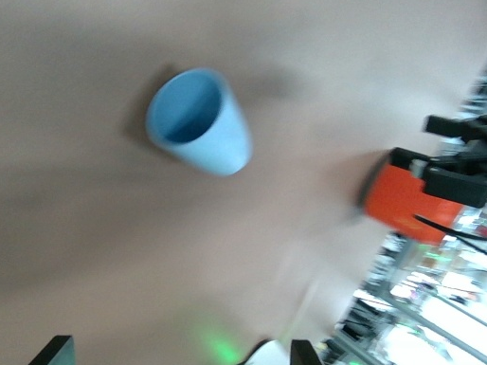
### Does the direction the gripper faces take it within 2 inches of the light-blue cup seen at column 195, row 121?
No.

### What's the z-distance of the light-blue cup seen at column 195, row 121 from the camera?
15.5 inches.

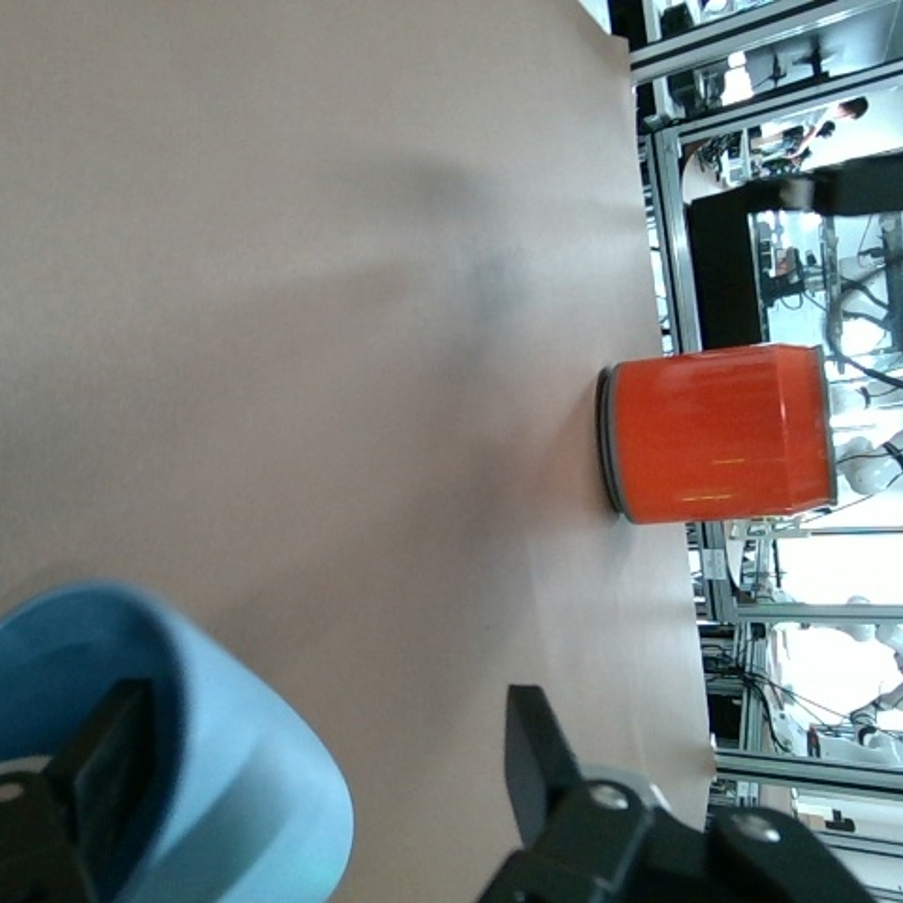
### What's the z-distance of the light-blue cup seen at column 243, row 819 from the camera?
5.3 inches.

